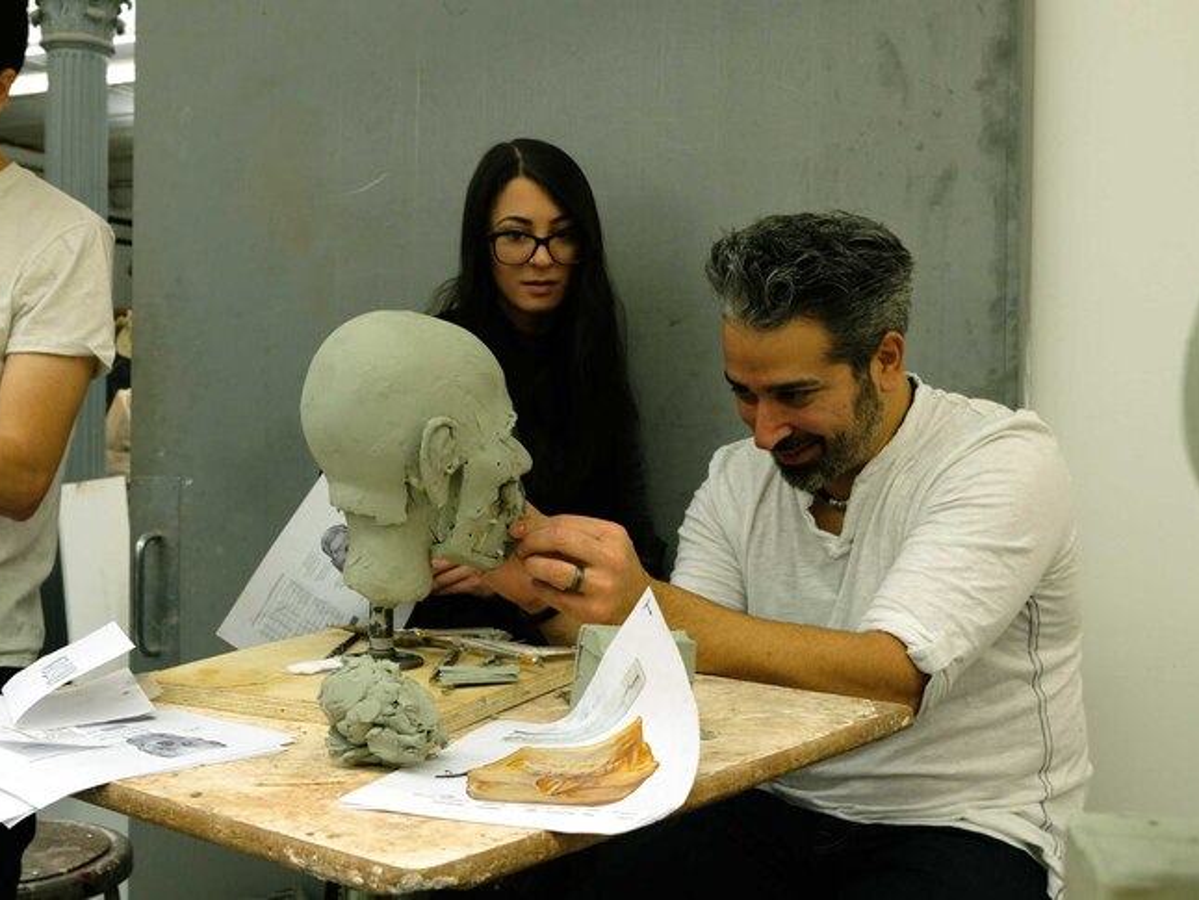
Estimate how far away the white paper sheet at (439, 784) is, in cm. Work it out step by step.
Endpoints: (341, 805), (654, 592)
Physical size ≈ 39.7 cm
Size in pixels = √((654 − 341)² + (805 − 592)²) = 379 px
Focal length ≈ 1390 px
Depth = focal length × physical size / size in pixels = 1390 × 39.7 / 379 = 145.6 cm
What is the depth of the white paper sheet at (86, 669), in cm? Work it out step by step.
Endpoints: (2, 688), (134, 649)
Physical size ≈ 16.4 cm
Size in pixels = √((134 − 2)² + (688 − 649)²) = 138 px
Depth = focal length × physical size / size in pixels = 1390 × 16.4 / 138 = 165.2 cm
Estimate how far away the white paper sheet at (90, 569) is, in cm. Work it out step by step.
Endpoints: (89, 480), (100, 627)
Physical size ≈ 32.5 cm
Size in pixels = √((100 − 89)² + (627 − 480)²) = 147 px
Depth = focal length × physical size / size in pixels = 1390 × 32.5 / 147 = 307.3 cm
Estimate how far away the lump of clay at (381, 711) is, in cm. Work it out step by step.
Endpoints: (319, 709), (439, 710)
Physical size ≈ 12.9 cm
Size in pixels = √((439 − 319)² + (710 − 709)²) = 120 px
Depth = focal length × physical size / size in pixels = 1390 × 12.9 / 120 = 149.4 cm
